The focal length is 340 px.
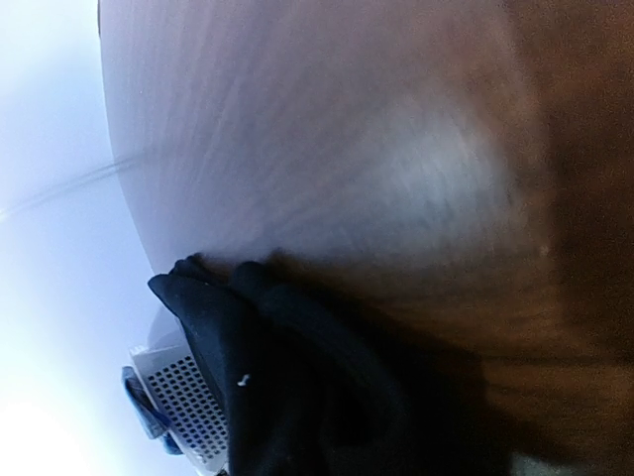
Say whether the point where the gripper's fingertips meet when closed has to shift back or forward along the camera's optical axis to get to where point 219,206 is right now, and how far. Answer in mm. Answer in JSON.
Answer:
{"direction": "forward", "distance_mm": 40}

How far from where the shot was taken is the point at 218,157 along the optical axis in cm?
11.3

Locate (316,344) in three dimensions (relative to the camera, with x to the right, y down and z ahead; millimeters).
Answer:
(-1, 29, 86)

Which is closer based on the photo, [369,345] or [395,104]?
[395,104]

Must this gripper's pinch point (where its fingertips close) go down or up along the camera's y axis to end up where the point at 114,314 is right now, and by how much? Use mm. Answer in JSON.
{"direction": "down", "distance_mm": 133}

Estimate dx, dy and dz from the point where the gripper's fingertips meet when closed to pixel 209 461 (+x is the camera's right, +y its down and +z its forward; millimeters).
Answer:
(-176, 296, 329)

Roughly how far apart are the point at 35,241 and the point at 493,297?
0.931 meters

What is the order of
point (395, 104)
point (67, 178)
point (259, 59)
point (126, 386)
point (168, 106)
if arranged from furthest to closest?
point (67, 178)
point (126, 386)
point (168, 106)
point (259, 59)
point (395, 104)

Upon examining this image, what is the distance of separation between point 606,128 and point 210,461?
0.574 metres

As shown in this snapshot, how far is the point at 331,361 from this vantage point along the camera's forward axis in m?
0.083

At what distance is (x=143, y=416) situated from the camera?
375 mm

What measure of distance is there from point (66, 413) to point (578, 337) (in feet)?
3.014

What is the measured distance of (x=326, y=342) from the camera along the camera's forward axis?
83 millimetres

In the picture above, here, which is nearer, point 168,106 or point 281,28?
point 281,28

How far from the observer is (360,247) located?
2.68 inches

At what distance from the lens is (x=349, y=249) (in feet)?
0.234

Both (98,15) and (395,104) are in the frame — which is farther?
(98,15)

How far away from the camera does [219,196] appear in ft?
0.419

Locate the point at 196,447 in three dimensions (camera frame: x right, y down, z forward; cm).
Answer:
(-19.2, 32.3, 41.9)

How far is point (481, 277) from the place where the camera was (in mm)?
47

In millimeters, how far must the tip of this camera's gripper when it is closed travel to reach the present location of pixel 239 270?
61

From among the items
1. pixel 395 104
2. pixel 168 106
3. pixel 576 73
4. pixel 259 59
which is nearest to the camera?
pixel 576 73

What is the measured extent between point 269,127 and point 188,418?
1.667ft

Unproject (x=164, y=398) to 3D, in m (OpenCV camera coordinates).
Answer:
(-0.235, 0.242, 0.425)

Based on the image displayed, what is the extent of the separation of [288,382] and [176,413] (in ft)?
1.516

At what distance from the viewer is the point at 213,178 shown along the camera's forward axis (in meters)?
0.126

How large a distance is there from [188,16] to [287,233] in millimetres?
84
